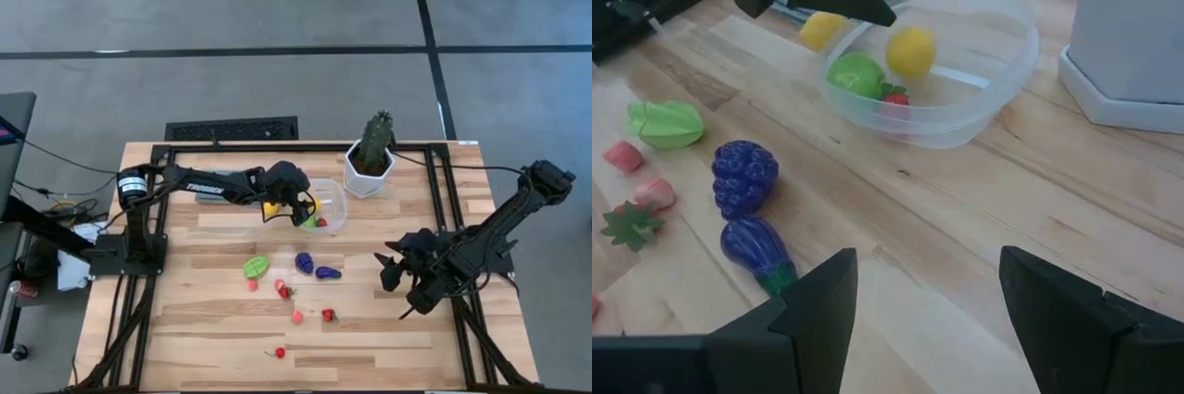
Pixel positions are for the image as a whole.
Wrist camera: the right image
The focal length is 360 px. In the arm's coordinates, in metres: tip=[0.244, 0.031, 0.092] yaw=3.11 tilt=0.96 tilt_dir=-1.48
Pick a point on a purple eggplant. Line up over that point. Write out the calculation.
Purple eggplant: at (757, 249)
Going straight down, the gripper lands at: (950, 342)
Gap right in the picture ≈ -0.121 m
Gap up in the picture ≈ 0.058 m
Picture right, in the arm's axes = (cos(yaw), sin(yaw)) = (cos(3.11), sin(3.11)) = (-1.000, 0.032)
Picture up, in the arm's axes = (-sin(yaw), cos(yaw)) = (-0.032, -1.000)
Move = gap right × picture right + gap up × picture up = -0.121 × (-1.000, 0.032) + 0.058 × (-0.032, -1.000) = (0.119, -0.062) m
Target = tip + move = (0.244, 0.031) + (0.119, -0.062) = (0.363, -0.031) m
Length of the move = √(0.119² + (-0.062)²) = 0.134 m
Lined up before moving (within 0.02 m)? 0.134 ≥ 0.02, so no
